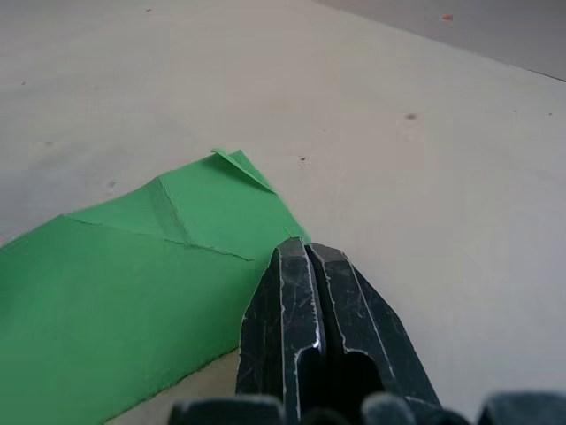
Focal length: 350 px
In the actual world, the spot at pixel (119, 279) is how far from the spot at pixel (169, 303)?
Answer: 0.7 inches.
which is nearer, the spot at pixel (341, 319) or the spot at pixel (373, 36)
Answer: The spot at pixel (341, 319).
what depth is the spot at pixel (523, 320) at
Answer: 3.4 inches.
I'd like to know which is nearer the camera: the spot at pixel (217, 225) or the spot at pixel (154, 412).
Answer: The spot at pixel (154, 412).
Depth estimate for the spot at pixel (119, 279), please.
Answer: 4.1 inches.
What's the distance from my viewpoint to the spot at pixel (169, 303)?
Answer: 3.9 inches.
Quick check: how far is the spot at pixel (217, 225) from the spot at pixel (373, 36)?
Answer: 5.6 inches.
Let me check the distance from the spot at pixel (523, 320) to the spot at pixel (341, 319).
Answer: 2.2 inches.
